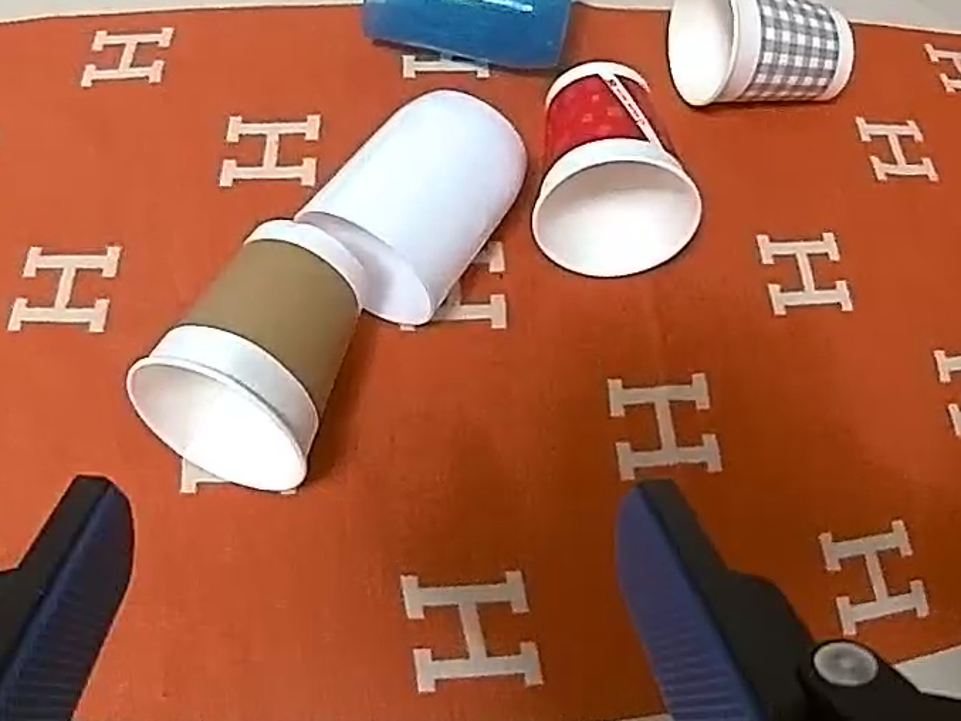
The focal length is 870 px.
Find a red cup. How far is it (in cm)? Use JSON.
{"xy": [608, 192], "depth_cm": 37.5}
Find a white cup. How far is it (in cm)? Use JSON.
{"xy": [430, 199], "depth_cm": 35.4}
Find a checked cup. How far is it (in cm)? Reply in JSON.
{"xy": [764, 39], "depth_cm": 40.9}
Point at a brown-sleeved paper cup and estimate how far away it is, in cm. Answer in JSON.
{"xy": [246, 355], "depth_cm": 29.8}
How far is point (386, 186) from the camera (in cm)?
35.4
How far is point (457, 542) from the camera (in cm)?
32.9
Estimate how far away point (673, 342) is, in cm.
38.0
